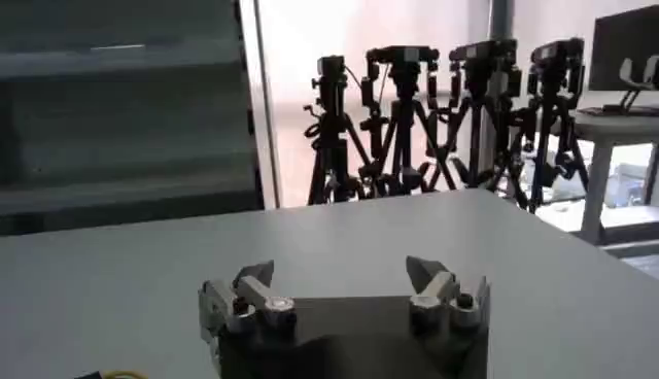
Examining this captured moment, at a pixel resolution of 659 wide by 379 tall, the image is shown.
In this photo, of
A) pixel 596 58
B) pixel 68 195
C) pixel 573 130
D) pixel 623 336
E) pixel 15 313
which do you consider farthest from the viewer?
pixel 596 58

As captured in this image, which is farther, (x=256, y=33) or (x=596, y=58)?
(x=596, y=58)

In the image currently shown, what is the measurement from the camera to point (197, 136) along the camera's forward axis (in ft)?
4.291

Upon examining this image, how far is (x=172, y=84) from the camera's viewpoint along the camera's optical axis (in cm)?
124.8

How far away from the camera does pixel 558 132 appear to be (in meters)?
1.152

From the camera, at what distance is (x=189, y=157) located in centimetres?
132.4

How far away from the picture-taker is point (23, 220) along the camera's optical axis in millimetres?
1253

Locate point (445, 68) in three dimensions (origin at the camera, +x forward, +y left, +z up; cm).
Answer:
(155.6, -51.2, 58.4)

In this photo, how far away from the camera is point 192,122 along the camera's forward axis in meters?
1.291

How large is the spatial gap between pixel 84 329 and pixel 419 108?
111.8 centimetres

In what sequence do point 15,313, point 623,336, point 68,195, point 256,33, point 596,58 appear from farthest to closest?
point 596,58
point 256,33
point 68,195
point 15,313
point 623,336

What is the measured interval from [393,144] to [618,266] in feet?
3.051

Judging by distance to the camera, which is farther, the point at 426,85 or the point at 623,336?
the point at 426,85

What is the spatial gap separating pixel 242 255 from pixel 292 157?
3.431 feet

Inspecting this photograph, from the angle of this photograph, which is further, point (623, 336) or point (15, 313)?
point (15, 313)

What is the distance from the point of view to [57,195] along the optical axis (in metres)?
0.993

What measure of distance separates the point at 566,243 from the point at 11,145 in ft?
5.503

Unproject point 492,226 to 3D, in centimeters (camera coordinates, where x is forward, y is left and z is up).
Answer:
(44.2, -20.7, -3.9)

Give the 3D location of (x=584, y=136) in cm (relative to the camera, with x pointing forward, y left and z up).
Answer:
(119.0, -88.5, 21.0)

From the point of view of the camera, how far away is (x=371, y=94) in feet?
3.646

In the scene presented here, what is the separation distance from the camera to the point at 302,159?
143.5 cm

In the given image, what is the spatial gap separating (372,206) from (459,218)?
0.436 feet

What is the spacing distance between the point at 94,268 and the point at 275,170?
101.7cm
